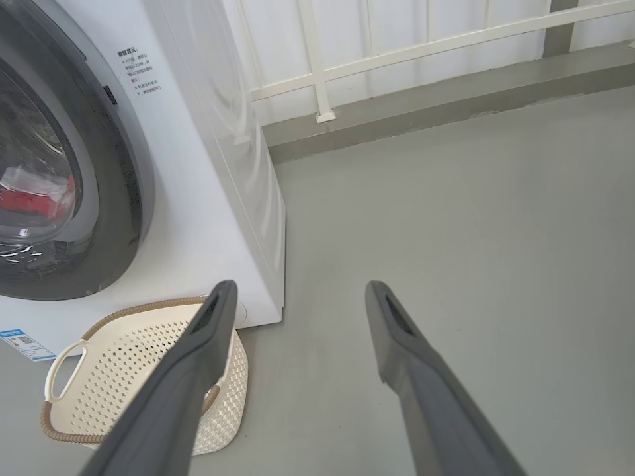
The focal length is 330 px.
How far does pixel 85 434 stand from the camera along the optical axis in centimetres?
46.4

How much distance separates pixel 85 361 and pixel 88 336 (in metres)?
0.040

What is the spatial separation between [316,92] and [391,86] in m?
0.324

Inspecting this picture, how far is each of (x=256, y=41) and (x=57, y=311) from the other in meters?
0.934

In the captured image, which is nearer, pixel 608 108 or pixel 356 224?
pixel 356 224

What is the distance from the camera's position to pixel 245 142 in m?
0.575

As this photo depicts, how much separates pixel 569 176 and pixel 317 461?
2.565ft

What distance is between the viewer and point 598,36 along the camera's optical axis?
1129 mm

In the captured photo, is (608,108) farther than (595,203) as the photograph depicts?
Yes

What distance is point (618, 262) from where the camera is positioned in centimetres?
57.1

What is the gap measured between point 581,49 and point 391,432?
1.373 meters

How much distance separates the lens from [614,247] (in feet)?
1.948

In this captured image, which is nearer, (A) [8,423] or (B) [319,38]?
(A) [8,423]

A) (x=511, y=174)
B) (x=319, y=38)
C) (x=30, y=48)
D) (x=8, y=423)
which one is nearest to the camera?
(x=30, y=48)

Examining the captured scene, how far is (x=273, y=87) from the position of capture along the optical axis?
41.08 inches

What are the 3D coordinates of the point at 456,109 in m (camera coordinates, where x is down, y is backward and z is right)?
(-0.405, -1.057, 0.435)

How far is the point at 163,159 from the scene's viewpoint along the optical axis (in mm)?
384

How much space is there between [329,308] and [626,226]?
0.565 m

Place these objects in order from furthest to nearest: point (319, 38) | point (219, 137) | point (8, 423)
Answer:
1. point (319, 38)
2. point (8, 423)
3. point (219, 137)

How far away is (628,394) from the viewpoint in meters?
0.424

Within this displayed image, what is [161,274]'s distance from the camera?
1.655 feet

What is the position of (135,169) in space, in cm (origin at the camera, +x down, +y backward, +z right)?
(-7.5, -34.1, -20.1)

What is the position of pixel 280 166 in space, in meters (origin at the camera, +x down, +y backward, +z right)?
(-0.245, -1.117, -0.131)
